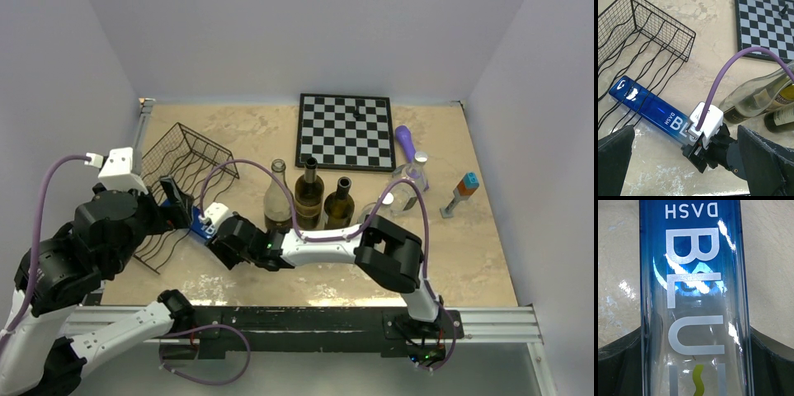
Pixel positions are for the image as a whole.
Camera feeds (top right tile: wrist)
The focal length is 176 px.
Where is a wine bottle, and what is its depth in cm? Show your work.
Position in the image: (649, 108)
Endpoints: (648, 120), (661, 99)
Apparent size = sqrt((661 - 648)**2 + (120 - 99)**2) = 25 px
Actual size ~ 5.6 cm
Depth = focal length * actual size / apparent size = 176 * 5.6 / 25 = 39.4 cm
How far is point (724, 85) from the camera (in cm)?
56.6
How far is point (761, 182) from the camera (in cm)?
9.8
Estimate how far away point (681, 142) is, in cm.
38.8
